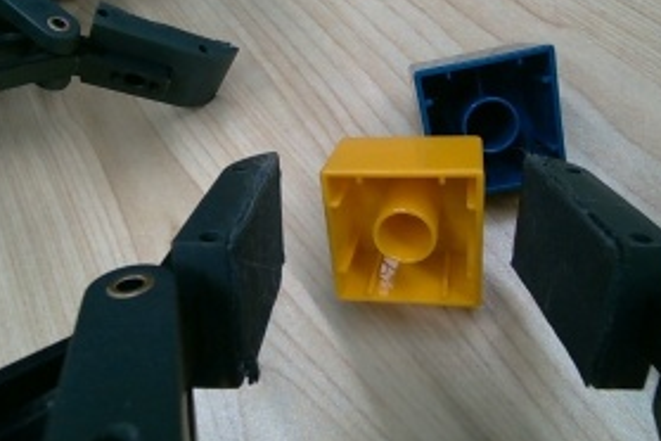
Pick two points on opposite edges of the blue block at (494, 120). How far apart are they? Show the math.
Physical span ≈ 3.2 cm
Endpoints: (481, 53), (508, 191)
Apparent span = sqrt((508 - 481)^2 + (191 - 53)^2) = 141 px
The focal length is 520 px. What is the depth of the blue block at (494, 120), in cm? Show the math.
Depth = focal length * physical span / apparent span = 520 * 3.2 / 141 = 11.8 cm
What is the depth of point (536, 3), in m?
0.164
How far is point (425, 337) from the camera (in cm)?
11.7
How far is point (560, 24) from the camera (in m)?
0.157
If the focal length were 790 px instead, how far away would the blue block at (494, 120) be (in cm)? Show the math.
Depth = focal length * physical span / apparent span = 790 * 3.2 / 141 = 17.9 cm
